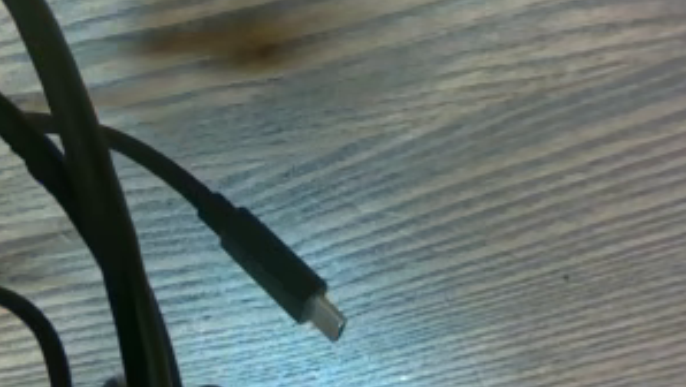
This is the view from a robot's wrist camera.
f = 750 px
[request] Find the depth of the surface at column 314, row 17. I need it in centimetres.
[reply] 17.4 cm
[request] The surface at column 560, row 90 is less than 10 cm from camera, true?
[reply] no
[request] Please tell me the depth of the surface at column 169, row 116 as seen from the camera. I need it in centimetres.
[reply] 17.8 cm
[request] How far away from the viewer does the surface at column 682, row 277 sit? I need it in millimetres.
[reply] 212 mm
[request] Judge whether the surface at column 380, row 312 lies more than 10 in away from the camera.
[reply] no
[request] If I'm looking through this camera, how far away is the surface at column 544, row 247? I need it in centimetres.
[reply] 20.4 cm
